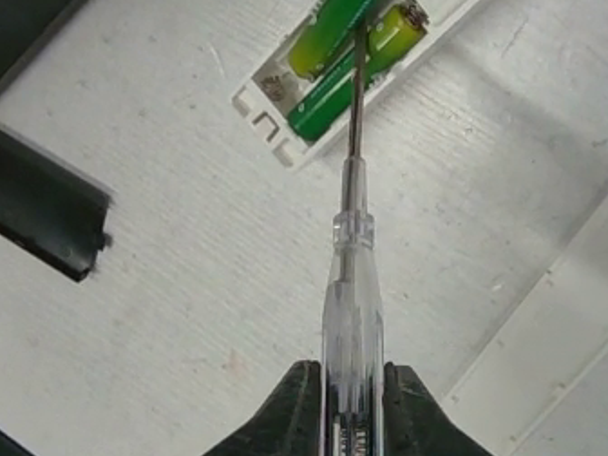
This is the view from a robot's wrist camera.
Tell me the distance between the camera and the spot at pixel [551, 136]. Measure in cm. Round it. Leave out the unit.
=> 19
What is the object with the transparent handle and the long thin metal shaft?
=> A screwdriver
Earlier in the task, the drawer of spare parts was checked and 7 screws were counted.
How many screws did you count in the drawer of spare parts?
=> 7 screws
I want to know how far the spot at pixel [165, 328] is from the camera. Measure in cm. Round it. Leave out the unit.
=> 28
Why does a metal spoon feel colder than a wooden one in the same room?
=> Metal conducts heat away from your hand faster than wood does.
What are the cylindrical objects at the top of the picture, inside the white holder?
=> Batteries
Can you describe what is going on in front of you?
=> I'm holding a tool with a clear handle and a thin metal shaft, pointing it at green and yellow batteries in a white compartment. The compartment rests on a scuffed whitish surface. There are dark pieces on the left side and a pale strip at the lower right.
